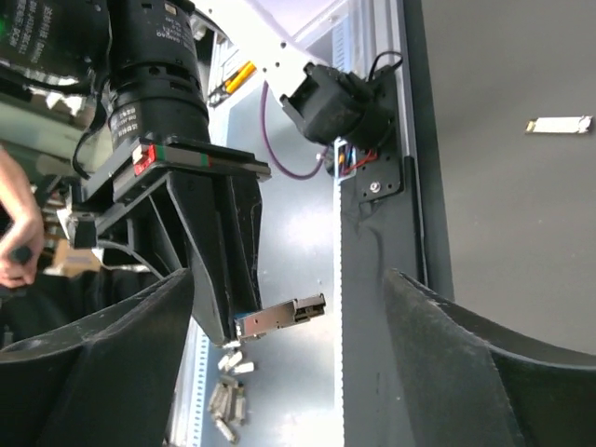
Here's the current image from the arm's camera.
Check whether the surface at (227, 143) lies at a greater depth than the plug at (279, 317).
Yep
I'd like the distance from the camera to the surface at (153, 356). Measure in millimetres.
Approximately 74 millimetres
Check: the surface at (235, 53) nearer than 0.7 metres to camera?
Nope
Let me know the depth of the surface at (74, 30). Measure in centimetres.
Approximately 18.2 centimetres
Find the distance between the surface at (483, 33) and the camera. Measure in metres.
Approximately 0.431 metres
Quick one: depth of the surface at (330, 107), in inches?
Approximately 16.1 inches
